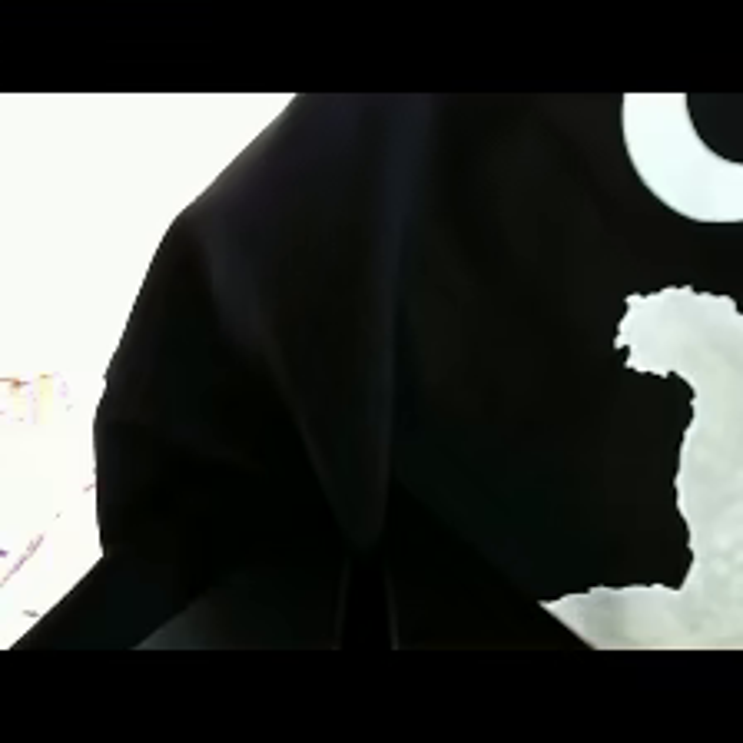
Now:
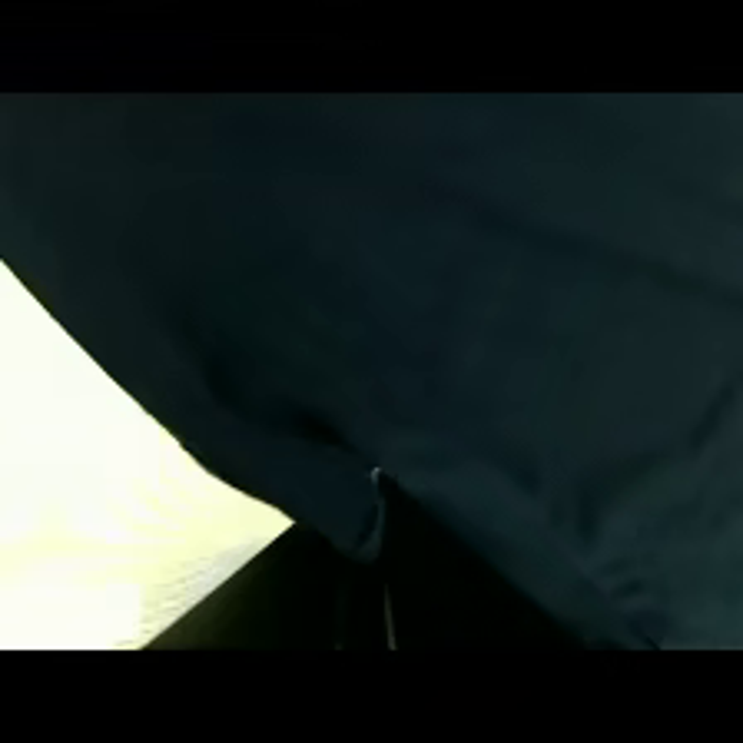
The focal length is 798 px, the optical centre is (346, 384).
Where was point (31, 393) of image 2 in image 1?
out of view
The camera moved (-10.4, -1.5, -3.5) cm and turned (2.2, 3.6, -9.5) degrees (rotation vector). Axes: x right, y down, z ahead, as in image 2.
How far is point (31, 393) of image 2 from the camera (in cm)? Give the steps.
In image 1: out of view, so can't triangulate
Estimated depth ~ 16.4 cm
